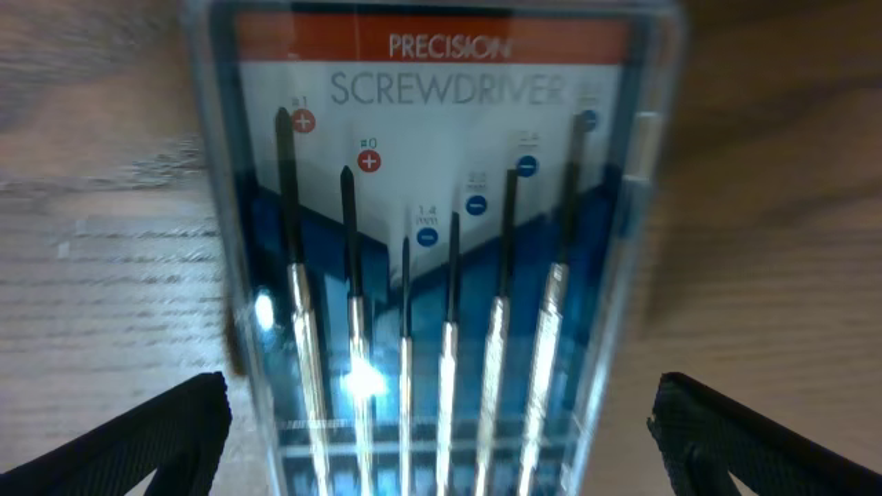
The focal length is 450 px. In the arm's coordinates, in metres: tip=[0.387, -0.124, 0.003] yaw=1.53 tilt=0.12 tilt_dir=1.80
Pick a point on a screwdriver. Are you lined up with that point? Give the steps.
Screwdriver: pixel (301, 296)
Going straight down, the gripper lands at: (431, 377)
Gap right in the picture ≈ -0.027 m
Gap up in the picture ≈ 0.023 m
Picture right, in the arm's axes = (cos(yaw), sin(yaw)) = (cos(1.53), sin(1.53)) = (0.041, 0.999)
Picture up, in the arm's axes = (-sin(yaw), cos(yaw)) = (-0.999, 0.041)
Move = gap right · picture right + gap up · picture up = -0.027 · (0.041, 0.999) + 0.023 · (-0.999, 0.041) = (-0.024, -0.026) m
Target = tip + move = (0.387, -0.124) + (-0.024, -0.026) = (0.363, -0.150) m
Distance to move = √((-0.024)² + (-0.026)²) = 0.035 m
Lined up (within 0.02 m)? 0.035 ≥ 0.02, so no
